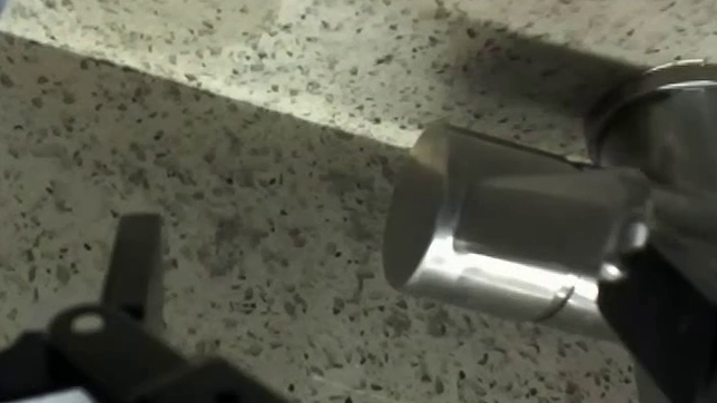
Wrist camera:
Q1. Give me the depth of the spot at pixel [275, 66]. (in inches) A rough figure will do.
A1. Approx. 11 inches.

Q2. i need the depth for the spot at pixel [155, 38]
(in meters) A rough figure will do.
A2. Approx. 0.27 meters.

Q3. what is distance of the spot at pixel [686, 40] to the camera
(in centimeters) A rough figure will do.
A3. Approx. 26 centimeters.

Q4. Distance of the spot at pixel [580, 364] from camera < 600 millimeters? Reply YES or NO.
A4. YES.

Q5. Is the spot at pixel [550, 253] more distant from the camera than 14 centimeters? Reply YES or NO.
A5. YES.

